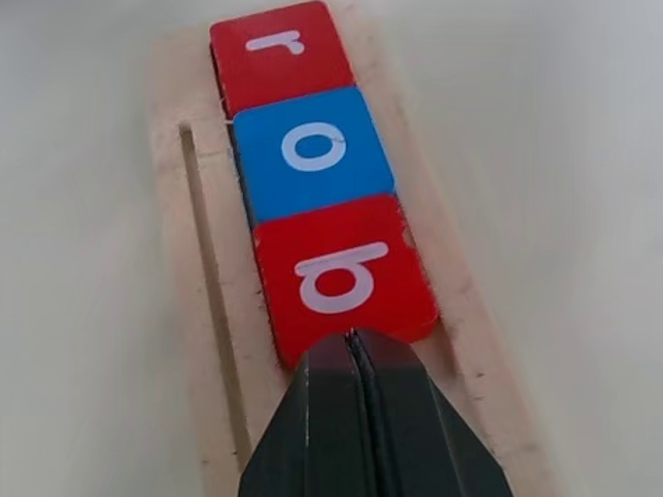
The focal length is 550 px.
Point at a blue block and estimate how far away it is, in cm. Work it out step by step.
Position in the image: (310, 151)
Endpoints: (240, 169), (379, 137)
Size in the image = √((379 - 240)² + (169 - 137)²) = 143 px
Real size ≈ 3.2 cm
Distance from the camera = focal length × real size / size in the image = 550 × 3.2 / 143 = 12.3 cm
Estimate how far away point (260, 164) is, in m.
0.123
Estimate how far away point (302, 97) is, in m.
0.129
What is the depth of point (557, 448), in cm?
10.8
